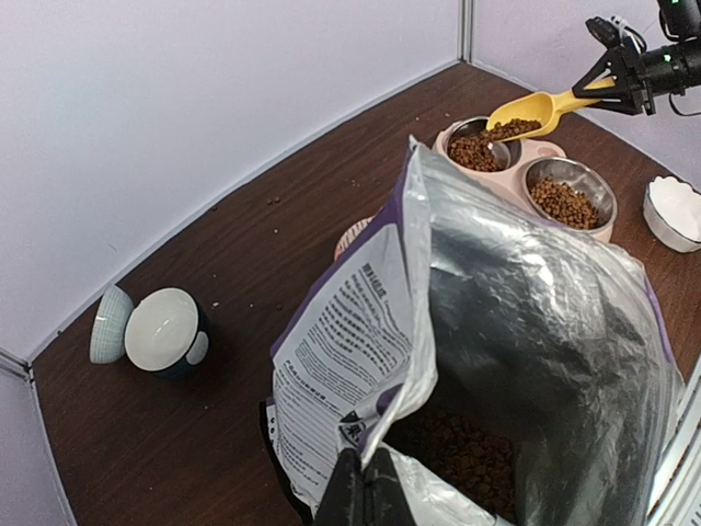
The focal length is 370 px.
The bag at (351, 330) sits 0.134 m from the camera.
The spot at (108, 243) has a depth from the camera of 0.505 m.
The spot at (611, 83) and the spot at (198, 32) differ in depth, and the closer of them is the spot at (611, 83).
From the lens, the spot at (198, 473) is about 0.354 m away.
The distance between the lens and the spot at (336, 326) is 0.140 m.
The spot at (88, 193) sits 0.435 m from the camera.
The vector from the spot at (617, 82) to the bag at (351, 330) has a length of 0.434 m.
